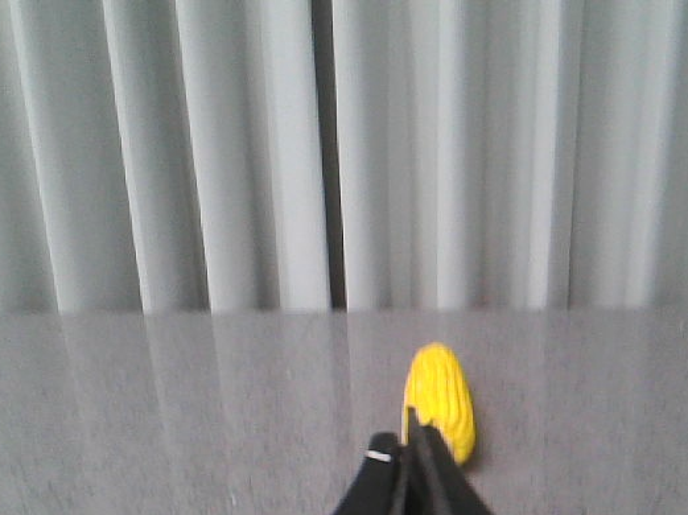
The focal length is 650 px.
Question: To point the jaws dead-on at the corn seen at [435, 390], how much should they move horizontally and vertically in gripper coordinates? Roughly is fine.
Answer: 2 centimetres right and 15 centimetres down.

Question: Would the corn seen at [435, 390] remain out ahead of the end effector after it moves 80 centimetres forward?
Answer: No.

